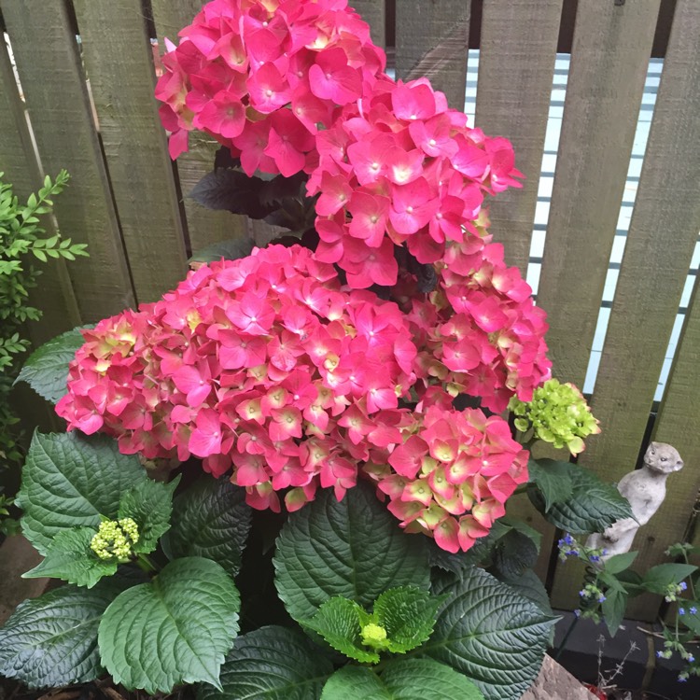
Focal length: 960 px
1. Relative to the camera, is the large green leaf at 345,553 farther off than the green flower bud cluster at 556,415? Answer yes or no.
No
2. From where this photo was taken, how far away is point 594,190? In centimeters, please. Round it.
103 cm
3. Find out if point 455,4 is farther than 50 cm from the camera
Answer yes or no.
Yes
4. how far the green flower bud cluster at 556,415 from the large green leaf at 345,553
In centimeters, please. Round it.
27 cm
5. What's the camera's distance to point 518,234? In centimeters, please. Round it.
107 cm
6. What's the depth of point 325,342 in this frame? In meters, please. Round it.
0.75 m
